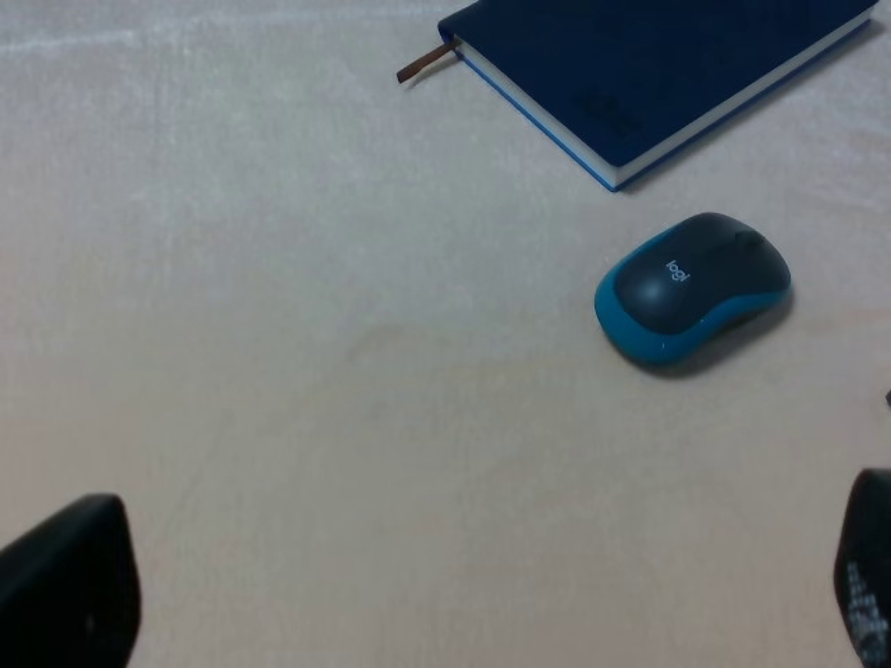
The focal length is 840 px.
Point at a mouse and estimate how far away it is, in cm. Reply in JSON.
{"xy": [694, 288], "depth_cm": 37.9}
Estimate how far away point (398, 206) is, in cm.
44.6
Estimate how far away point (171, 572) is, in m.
0.349
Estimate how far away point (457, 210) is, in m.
0.444
